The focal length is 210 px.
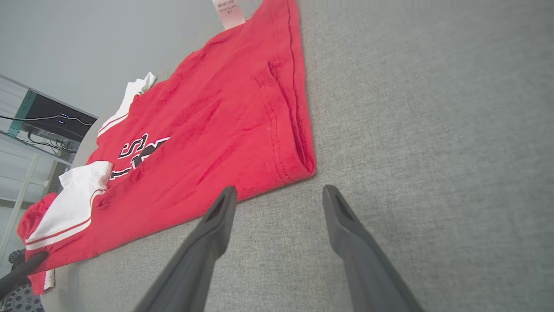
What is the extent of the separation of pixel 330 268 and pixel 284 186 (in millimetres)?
57

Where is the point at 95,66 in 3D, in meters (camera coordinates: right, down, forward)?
(-0.649, -0.314, 0.742)

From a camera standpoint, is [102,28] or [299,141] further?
[102,28]

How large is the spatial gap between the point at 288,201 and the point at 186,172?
0.368 ft

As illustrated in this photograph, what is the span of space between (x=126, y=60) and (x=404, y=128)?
0.909 m

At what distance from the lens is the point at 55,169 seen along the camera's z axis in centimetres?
172.5

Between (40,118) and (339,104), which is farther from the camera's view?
(40,118)

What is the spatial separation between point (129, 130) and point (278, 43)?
270 mm

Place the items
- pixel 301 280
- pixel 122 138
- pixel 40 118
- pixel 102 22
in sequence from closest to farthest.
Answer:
1. pixel 301 280
2. pixel 122 138
3. pixel 102 22
4. pixel 40 118

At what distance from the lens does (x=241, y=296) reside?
14.4 centimetres

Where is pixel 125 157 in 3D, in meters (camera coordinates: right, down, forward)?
(-0.215, 0.005, 0.300)

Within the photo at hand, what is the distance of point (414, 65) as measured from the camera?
129 mm

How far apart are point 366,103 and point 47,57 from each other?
3.484 feet

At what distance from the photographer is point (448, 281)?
0.092 metres

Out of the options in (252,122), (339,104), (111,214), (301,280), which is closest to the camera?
(301,280)

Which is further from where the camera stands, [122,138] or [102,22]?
[102,22]

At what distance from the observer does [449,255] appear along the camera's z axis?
0.311ft

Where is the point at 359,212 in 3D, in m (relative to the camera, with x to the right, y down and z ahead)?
(0.047, 0.033, 0.120)

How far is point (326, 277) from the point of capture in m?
0.119

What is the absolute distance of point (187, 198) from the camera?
7.59 inches

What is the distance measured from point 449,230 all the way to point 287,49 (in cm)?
17.0

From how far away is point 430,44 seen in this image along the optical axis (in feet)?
0.422

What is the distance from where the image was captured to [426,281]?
0.096 metres
